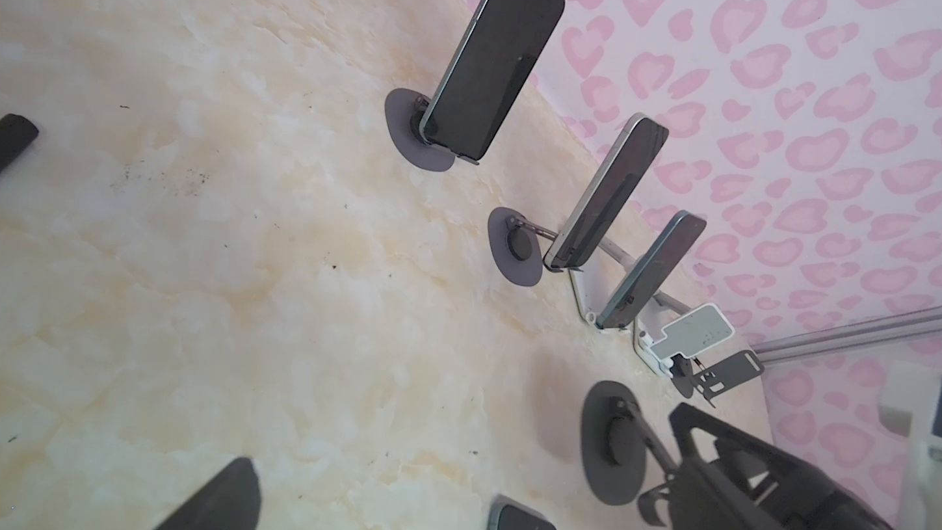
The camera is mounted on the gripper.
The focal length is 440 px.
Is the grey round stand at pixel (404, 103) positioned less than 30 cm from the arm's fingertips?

no

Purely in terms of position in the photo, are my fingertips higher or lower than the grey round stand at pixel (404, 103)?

lower

